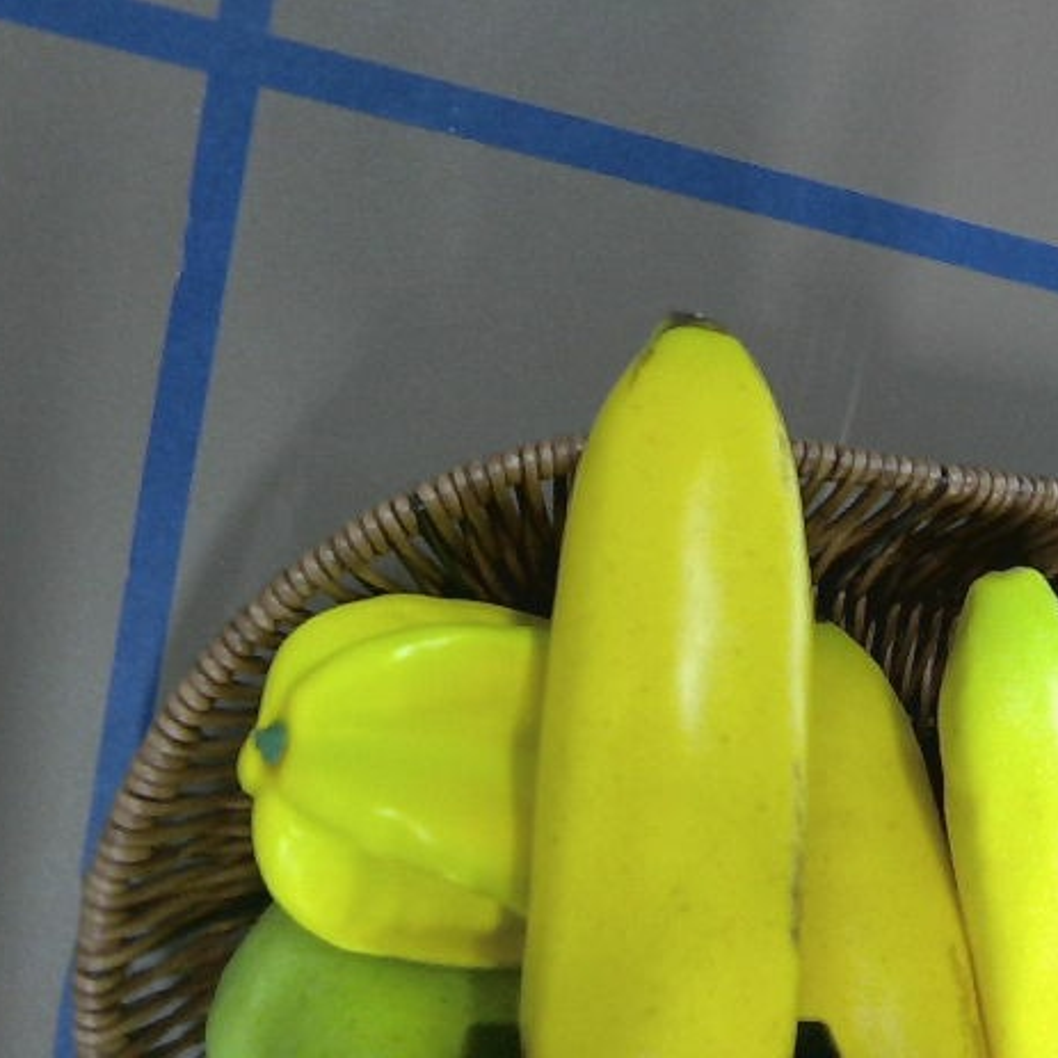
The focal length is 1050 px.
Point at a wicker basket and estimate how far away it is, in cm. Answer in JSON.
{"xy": [901, 531], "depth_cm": 22.1}
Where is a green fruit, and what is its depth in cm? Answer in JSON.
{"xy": [295, 999], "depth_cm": 17.2}
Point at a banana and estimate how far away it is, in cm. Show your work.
Location: (672, 748)
Edges: (544, 686), (804, 695)
Span in the image = √((804 − 544)² + (695 − 686)²) = 260 px
Actual span ≈ 3.5 cm
Distance = focal length × actual span ÷ span in the image = 1050 × 3.5 ÷ 260 = 14.1 cm
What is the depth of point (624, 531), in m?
0.14
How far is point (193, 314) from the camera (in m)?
0.22
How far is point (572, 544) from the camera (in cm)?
15.0
